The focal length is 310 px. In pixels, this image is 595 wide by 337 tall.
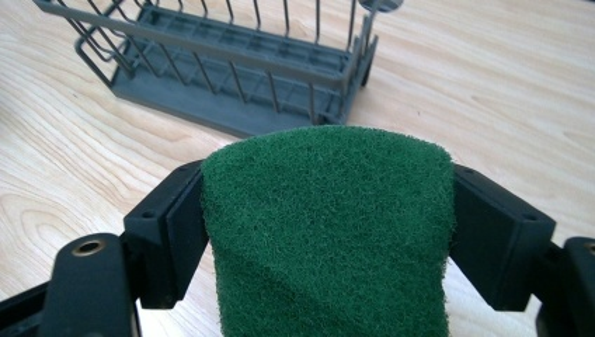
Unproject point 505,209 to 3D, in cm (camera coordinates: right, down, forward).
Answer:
(4.7, 0.9, 6.8)

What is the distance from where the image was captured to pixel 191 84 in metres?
0.272

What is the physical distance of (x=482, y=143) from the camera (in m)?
0.254

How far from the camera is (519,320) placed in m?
0.199

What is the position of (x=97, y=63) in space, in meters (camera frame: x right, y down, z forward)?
(-0.214, -0.112, 0.325)

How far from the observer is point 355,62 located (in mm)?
186

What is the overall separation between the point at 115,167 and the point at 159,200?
232 millimetres

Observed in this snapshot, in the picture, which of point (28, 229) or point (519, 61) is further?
point (519, 61)

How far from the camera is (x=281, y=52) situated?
26.0 centimetres

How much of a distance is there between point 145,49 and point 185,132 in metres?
0.087

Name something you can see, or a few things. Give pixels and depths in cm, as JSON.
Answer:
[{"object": "green scouring sponge", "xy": [330, 232], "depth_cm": 7.8}]

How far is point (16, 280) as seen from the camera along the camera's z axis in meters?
0.230

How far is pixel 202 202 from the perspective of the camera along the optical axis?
85 millimetres

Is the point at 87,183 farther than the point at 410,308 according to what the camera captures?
Yes

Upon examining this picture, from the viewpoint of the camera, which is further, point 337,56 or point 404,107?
point 404,107

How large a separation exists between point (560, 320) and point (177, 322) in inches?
8.49

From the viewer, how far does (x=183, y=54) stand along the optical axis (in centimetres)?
27.6

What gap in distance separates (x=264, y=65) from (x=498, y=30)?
0.895 ft
